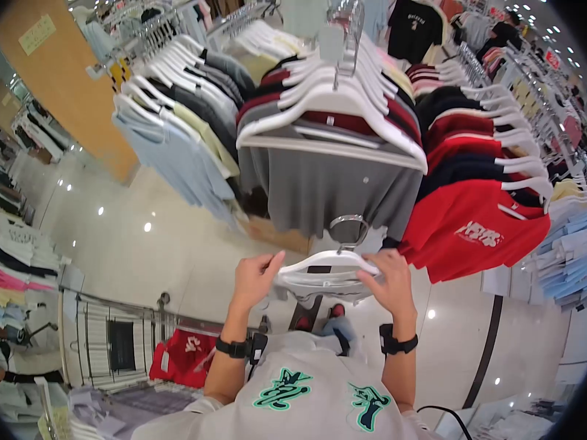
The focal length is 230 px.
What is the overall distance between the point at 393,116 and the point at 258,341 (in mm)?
519

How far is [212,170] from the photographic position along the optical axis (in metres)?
0.510

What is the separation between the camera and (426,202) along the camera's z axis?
45.5cm

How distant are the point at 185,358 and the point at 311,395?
2.960ft

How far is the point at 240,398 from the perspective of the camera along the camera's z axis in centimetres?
22.7

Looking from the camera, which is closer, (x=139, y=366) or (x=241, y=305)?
(x=241, y=305)

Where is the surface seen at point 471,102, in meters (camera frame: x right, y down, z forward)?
(0.484, -0.307, 0.398)

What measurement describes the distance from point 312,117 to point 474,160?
360 millimetres

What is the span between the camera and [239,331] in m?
0.381

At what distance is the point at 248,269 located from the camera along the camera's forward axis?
0.402 metres

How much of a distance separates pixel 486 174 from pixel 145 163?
972mm

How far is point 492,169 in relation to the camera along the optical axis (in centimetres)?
31.7

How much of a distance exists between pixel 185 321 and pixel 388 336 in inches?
36.33

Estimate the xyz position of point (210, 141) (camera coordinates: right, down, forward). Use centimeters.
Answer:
(-18.6, -17.9, 46.6)

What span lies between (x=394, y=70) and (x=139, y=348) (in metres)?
1.653

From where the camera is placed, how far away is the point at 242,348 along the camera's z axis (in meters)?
0.381

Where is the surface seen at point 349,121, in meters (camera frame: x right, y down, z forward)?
(0.109, -0.186, 0.394)

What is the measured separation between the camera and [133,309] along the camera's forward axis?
31.13 inches

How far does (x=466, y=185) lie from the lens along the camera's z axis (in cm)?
35.5
